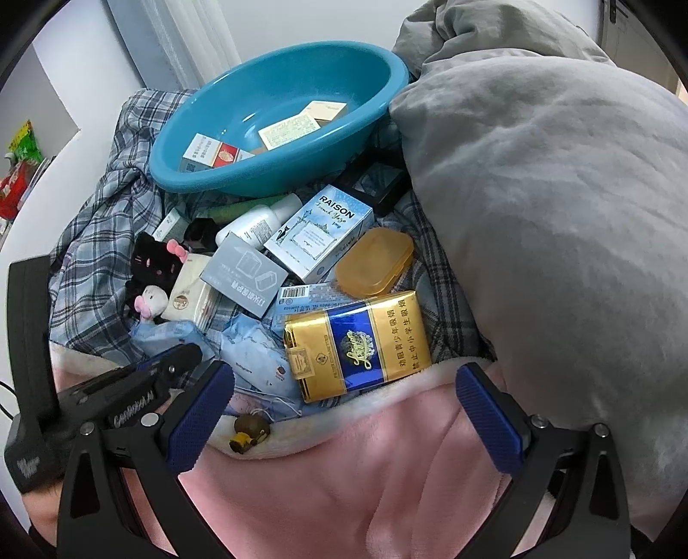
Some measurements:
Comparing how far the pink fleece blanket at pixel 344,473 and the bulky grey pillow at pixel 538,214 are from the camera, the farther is the pink fleece blanket.
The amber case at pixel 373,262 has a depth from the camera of 7.5 inches.
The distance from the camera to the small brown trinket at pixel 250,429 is 6.5 inches.
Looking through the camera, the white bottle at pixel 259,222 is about 9.0 inches away.
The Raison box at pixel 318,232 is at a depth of 8.6 inches.
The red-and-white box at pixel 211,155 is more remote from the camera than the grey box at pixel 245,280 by 1.2 inches.
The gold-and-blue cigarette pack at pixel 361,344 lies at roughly 6.1 inches from the camera.
